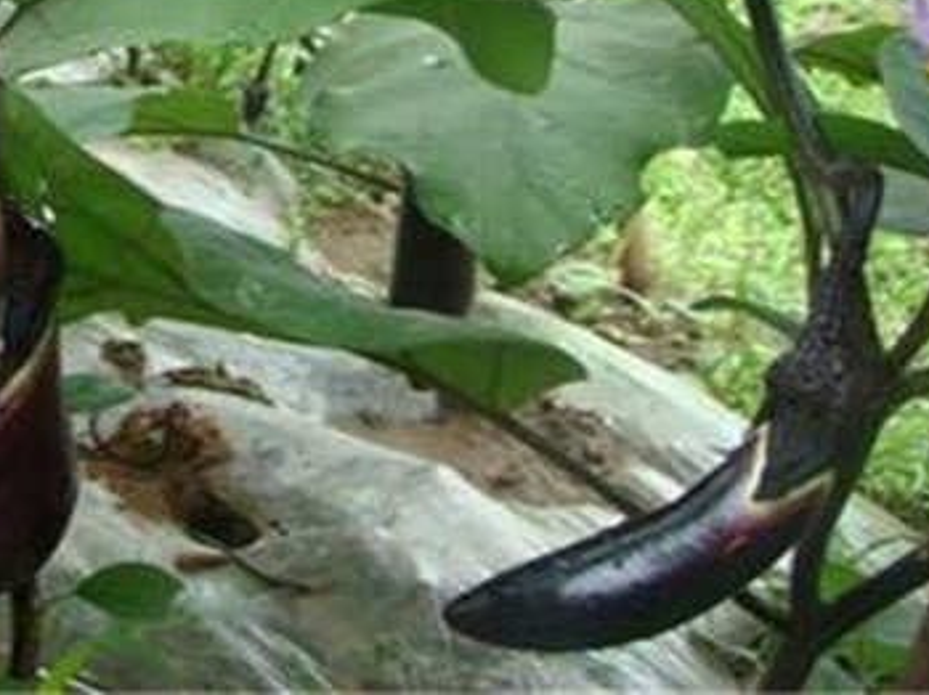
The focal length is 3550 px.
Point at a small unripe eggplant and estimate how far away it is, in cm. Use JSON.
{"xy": [731, 497], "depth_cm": 99.4}
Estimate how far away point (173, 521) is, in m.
1.490
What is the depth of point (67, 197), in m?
1.060
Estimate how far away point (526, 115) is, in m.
1.206
